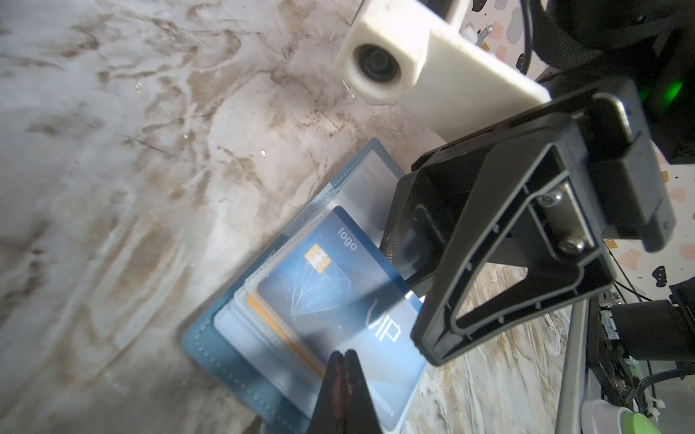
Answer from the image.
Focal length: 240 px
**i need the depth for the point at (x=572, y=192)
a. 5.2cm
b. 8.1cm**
b

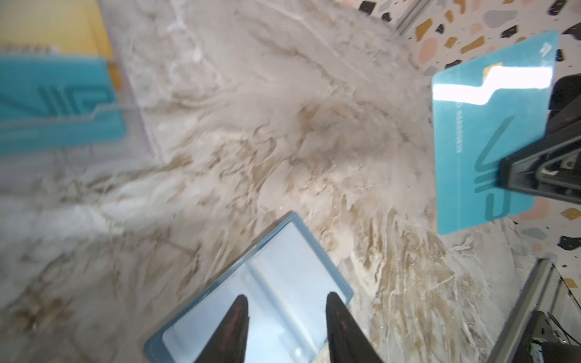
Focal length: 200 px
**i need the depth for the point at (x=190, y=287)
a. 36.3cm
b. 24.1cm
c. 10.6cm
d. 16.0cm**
d

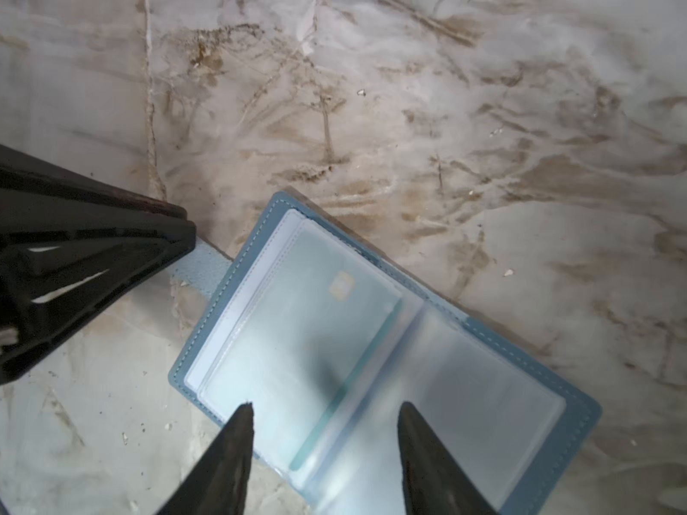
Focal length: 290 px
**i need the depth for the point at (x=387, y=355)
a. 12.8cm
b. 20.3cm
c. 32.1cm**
a

